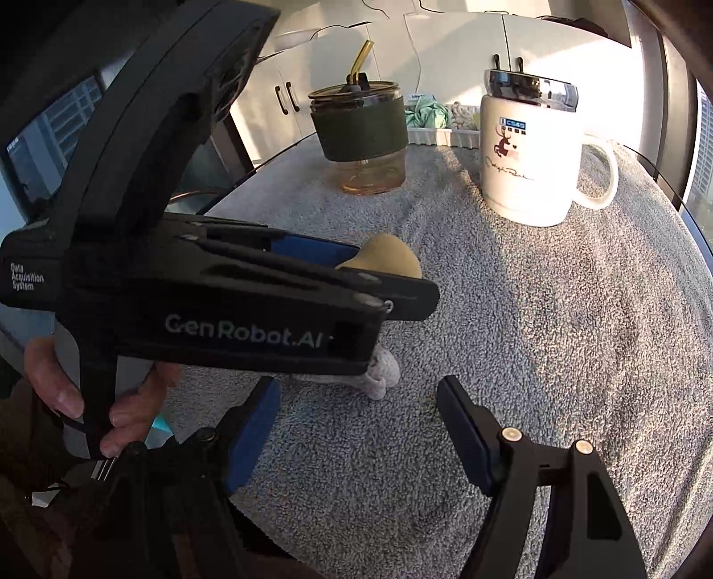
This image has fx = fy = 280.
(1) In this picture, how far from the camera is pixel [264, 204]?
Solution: Approximately 0.306 m.
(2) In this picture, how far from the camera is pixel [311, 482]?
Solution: Approximately 0.109 m.
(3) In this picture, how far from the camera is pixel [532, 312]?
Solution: Approximately 0.136 m.
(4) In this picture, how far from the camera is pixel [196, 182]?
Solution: Approximately 1.377 m.
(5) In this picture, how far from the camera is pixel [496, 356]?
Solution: Approximately 0.127 m.
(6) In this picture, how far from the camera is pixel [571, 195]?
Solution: Approximately 0.154 m.
